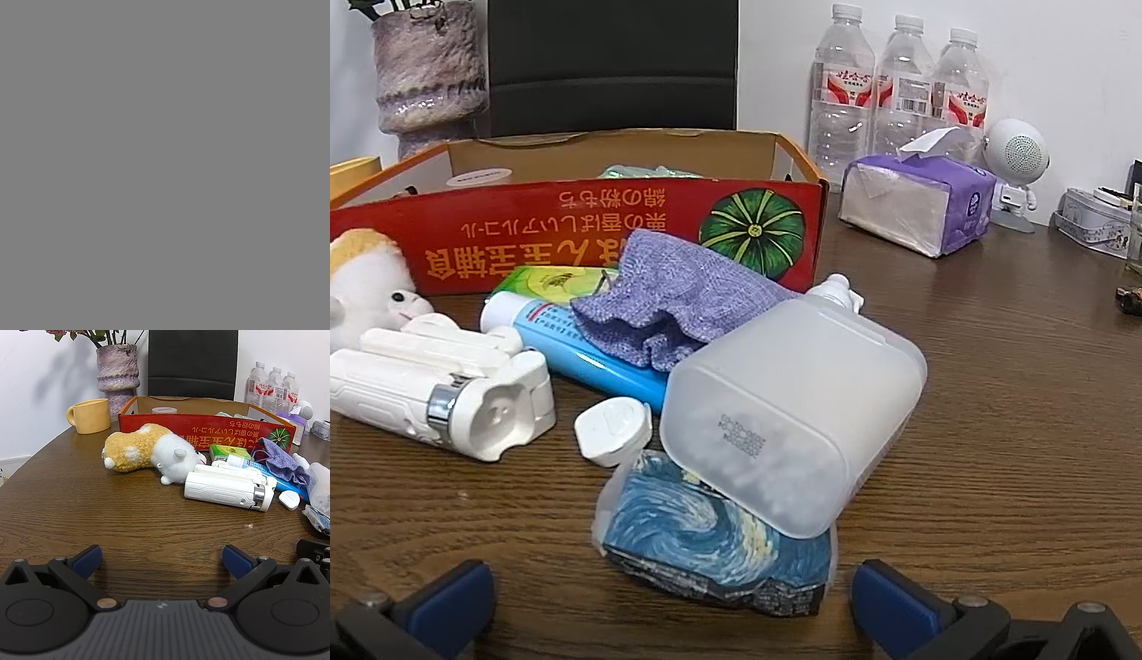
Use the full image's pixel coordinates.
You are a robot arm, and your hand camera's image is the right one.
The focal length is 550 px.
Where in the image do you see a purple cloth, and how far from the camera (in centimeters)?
[675, 304], 21.9 centimeters

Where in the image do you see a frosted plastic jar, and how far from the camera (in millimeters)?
(786, 415), 153 millimeters

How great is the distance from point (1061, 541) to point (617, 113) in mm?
517

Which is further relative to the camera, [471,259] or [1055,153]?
[1055,153]

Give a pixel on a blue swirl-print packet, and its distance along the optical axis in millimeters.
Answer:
(713, 541), 145 millimeters

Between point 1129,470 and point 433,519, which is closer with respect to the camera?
point 433,519

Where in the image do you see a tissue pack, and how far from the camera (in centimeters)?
[920,201], 42.8 centimeters

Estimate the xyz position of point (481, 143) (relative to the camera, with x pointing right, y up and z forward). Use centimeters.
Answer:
(-24.4, 19.5, 48.4)

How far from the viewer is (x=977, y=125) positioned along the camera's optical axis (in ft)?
1.880

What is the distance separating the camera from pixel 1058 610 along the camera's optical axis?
142 millimetres

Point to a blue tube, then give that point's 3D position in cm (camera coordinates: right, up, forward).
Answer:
[580,348], at (-6.6, -0.7, 22.6)

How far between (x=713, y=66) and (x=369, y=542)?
1.614 feet

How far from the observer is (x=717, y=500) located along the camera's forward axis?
0.527 feet

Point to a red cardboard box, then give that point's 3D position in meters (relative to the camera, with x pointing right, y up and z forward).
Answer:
(558, 231), at (-0.101, 0.060, 0.305)

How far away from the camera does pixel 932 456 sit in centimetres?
21.0

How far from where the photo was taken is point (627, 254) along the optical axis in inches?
9.98

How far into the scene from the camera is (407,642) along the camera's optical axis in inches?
2.37

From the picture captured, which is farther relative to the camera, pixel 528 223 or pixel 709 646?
pixel 528 223

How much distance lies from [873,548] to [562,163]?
1.507 feet

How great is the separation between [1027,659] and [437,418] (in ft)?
0.619

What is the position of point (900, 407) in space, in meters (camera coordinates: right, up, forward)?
(0.056, -0.025, 0.179)

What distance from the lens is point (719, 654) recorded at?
12.8 centimetres

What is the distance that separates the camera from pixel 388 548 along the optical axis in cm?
14.5
